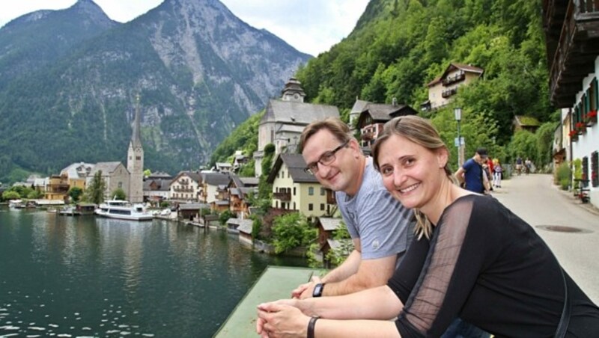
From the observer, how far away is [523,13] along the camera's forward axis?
38.0 m

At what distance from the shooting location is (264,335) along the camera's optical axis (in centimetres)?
190

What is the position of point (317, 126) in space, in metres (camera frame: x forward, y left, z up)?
(2.29, -0.10, 0.24)

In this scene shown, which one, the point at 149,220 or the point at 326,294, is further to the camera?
the point at 149,220

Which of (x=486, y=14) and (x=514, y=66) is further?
(x=486, y=14)

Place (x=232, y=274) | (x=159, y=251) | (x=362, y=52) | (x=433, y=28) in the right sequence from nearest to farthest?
1. (x=232, y=274)
2. (x=159, y=251)
3. (x=433, y=28)
4. (x=362, y=52)

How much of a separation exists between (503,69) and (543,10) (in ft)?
73.8

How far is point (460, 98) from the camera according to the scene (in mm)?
31594

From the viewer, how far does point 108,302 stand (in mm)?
19938

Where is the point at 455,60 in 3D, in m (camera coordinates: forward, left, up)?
(44.41, -16.88, 11.78)

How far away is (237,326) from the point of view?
330 cm

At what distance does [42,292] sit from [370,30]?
238 feet

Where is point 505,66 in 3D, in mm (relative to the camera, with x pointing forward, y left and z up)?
(33250, -16704, 8337)

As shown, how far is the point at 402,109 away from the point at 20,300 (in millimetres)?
30592

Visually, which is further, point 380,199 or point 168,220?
point 168,220

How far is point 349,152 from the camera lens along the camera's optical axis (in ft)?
7.48

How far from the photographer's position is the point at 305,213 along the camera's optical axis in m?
31.9

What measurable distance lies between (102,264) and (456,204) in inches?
1186

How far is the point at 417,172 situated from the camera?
1.60 m

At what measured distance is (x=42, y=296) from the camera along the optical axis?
68.7 ft

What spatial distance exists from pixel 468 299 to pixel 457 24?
5643cm

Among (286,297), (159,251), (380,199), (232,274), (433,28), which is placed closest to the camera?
(380,199)

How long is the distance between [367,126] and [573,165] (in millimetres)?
26599
